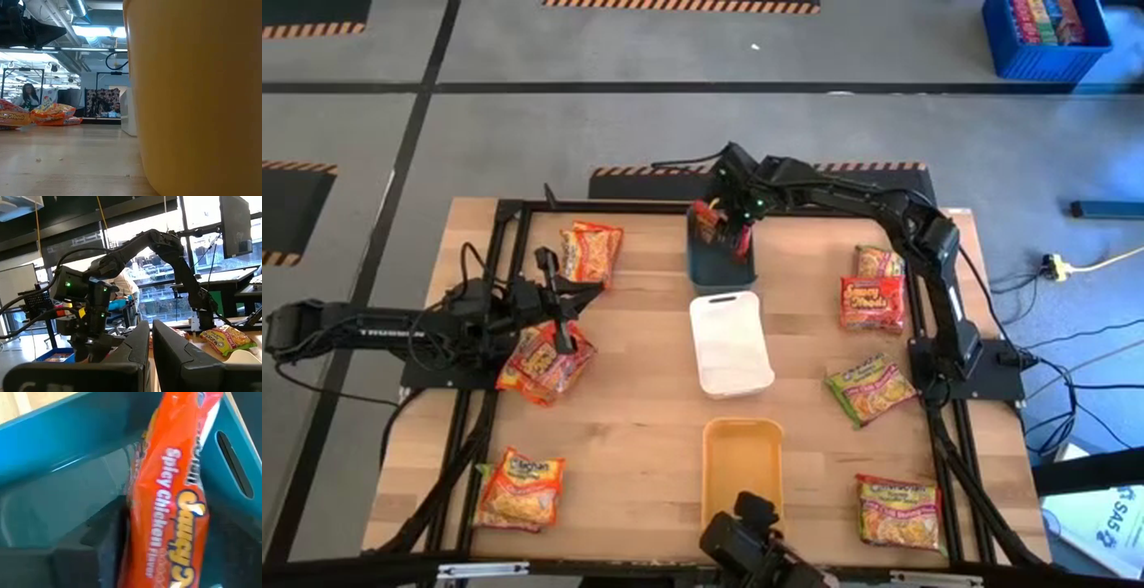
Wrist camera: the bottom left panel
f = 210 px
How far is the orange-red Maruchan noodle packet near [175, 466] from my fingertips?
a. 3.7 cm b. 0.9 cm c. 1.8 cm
a.
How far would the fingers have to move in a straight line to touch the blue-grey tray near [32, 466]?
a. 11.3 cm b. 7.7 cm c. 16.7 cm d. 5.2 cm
a.
